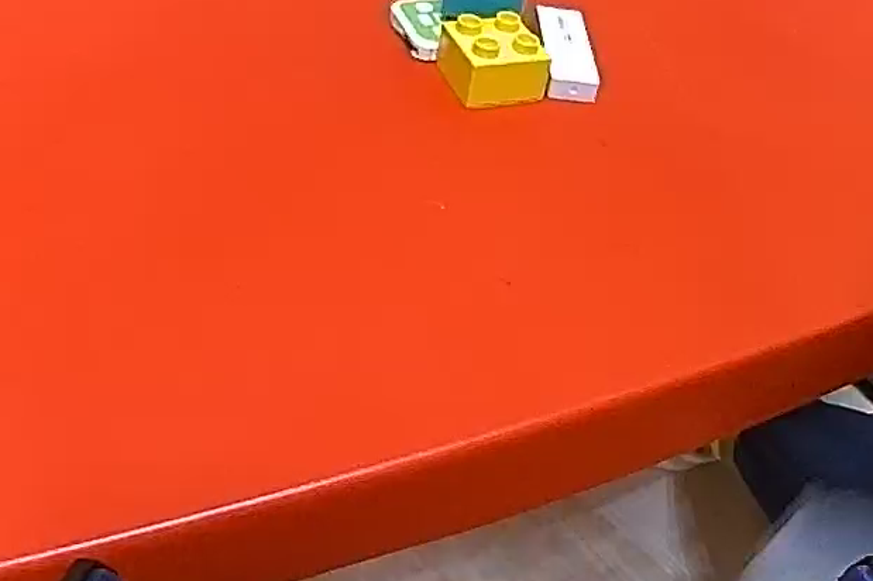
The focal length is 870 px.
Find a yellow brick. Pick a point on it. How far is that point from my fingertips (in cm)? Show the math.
Where the fingertips would meet: at (481, 560), depth ≈ 13.1 cm
Yellow brick: at (491, 57), depth ≈ 29.3 cm
Ahead = object depth - fingertip depth = 29.3 - 13.1 = 16.2 cm
Right of the fingertips ≈ 0.3 cm
Down from the fingertips ≈ -13.2 cm
Distance = √(ahead² + right² + down²) = √(16.2² + 0.3² + (-13.2)²) = 20.9 cm
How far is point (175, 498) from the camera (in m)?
0.19
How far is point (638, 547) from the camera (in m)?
0.74
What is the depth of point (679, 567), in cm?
73.1
